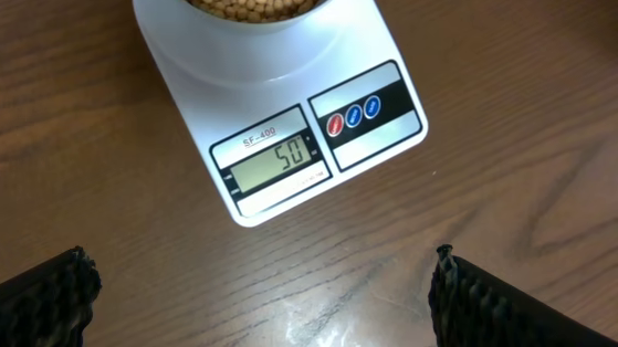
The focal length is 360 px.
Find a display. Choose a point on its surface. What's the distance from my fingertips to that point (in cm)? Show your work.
Where the fingertips would meet: at (263, 275), depth ≈ 9.5 cm
Display: at (287, 155), depth ≈ 24.1 cm
Forward = object depth − fingertip depth = 24.1 − 9.5 = 14.6 cm
Right of the fingertips ≈ 1.5 cm
Down from the fingertips ≈ -2.9 cm
Straight-line distance = √(forward² + right² + down²) = √(14.6² + 1.5² + (-2.9)²) = 15.0 cm
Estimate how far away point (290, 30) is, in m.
0.220
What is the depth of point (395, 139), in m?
0.250
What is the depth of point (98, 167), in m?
0.249
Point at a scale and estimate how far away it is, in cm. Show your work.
Location: (294, 94)
Edge pixels: (174, 97), (375, 4)
Size in pixels = √((375 − 174)² + (97 − 4)²) = 221 px
Physical size ≈ 15.0 cm
Depth = focal length × physical size / size in pixels = 360 × 15.0 / 221 = 24.4 cm
